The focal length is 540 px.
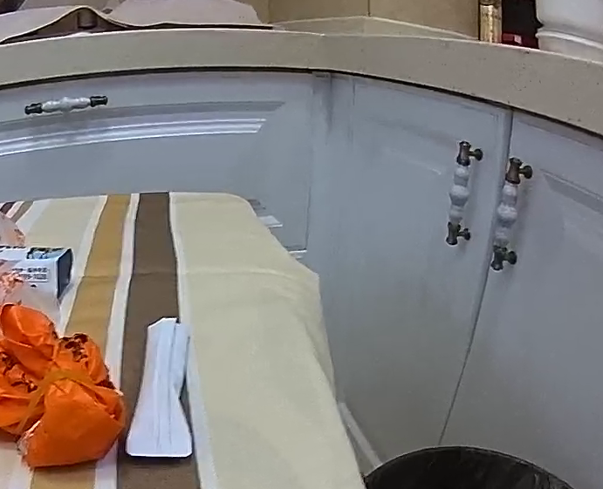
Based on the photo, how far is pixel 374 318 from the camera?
831 millimetres

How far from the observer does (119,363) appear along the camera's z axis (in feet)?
0.768

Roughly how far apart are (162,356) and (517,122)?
45.0cm

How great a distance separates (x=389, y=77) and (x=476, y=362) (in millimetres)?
371

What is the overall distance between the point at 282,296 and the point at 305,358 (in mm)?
67

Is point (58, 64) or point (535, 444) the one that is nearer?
point (535, 444)

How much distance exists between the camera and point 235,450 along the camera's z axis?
187 mm

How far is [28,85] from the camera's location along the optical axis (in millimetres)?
673

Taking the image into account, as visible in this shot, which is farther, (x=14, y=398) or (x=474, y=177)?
(x=474, y=177)

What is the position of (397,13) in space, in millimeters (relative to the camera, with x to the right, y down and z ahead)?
(203, -441, 945)

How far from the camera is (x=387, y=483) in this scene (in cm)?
43.3

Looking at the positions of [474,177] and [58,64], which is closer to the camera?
[474,177]

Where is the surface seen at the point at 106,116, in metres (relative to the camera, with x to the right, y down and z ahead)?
(-0.272, -0.199, 0.742)

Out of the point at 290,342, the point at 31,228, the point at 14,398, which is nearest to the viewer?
the point at 14,398

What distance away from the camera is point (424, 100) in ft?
2.154

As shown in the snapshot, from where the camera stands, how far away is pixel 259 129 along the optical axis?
84.9 centimetres

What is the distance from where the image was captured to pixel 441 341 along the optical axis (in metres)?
0.674

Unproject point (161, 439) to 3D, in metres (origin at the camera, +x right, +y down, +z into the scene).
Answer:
(-0.049, 0.070, 0.178)

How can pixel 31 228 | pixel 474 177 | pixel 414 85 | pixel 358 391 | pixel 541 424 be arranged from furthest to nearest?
pixel 358 391 > pixel 414 85 > pixel 474 177 > pixel 541 424 > pixel 31 228

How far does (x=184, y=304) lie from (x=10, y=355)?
4.77 inches

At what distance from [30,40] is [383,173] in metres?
0.540

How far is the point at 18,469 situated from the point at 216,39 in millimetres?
710

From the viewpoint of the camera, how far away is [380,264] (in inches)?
31.70
